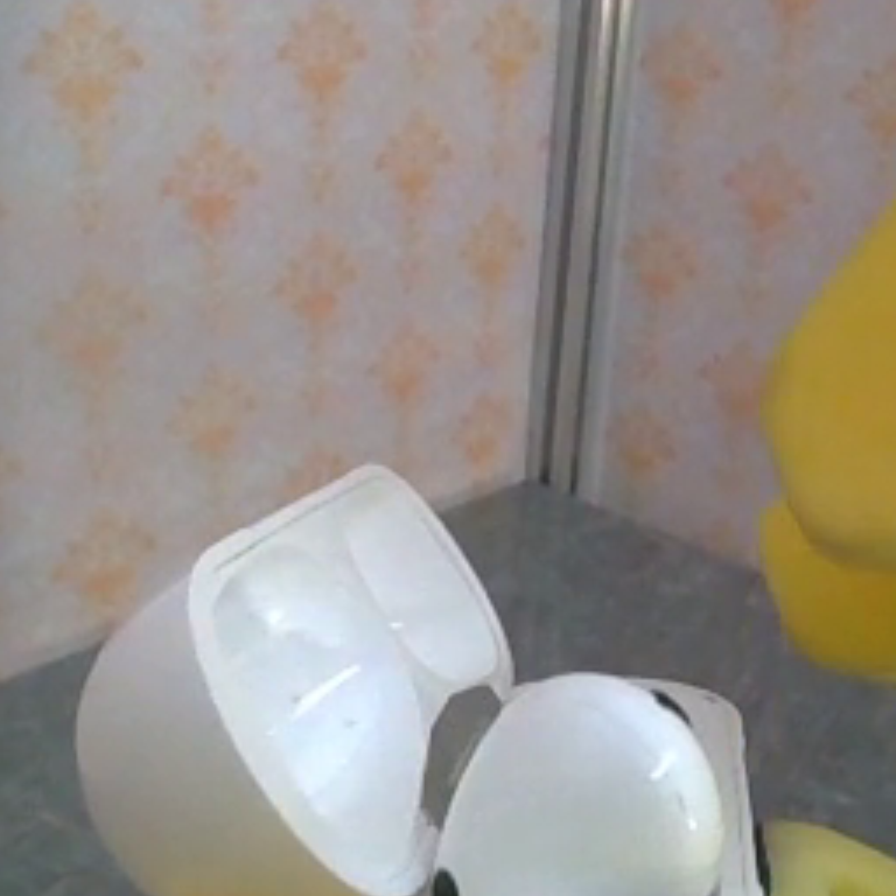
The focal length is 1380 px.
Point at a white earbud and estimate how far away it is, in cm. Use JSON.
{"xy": [582, 841], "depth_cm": 7.1}
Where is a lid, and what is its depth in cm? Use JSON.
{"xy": [257, 719], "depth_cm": 6.7}
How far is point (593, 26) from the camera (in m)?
0.85
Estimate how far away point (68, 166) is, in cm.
63.2
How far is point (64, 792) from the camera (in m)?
0.58
